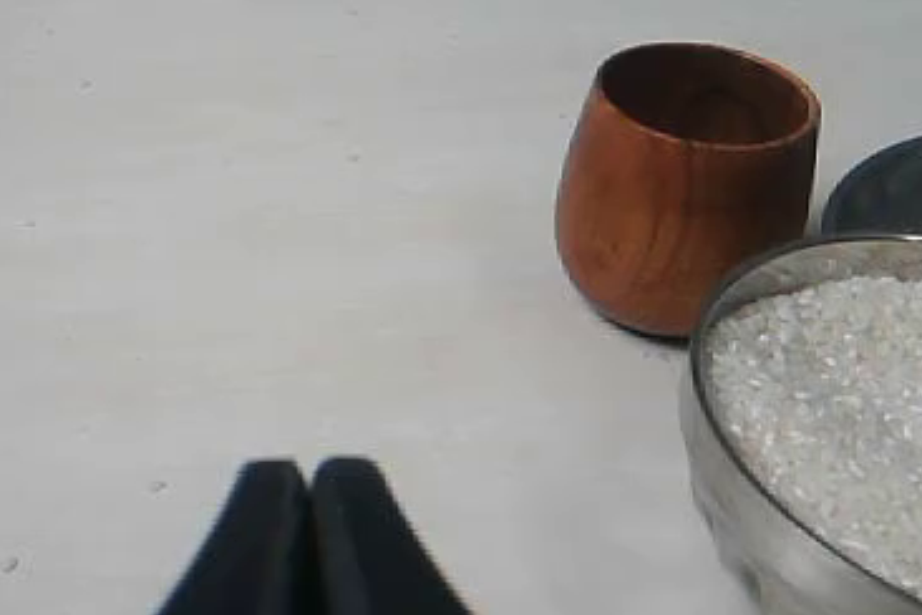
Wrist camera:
What's the brown wooden cup seen at column 691, row 155's width?

about 71 millimeters

i need the depth for the brown wooden cup seen at column 691, row 155

about 352 millimeters

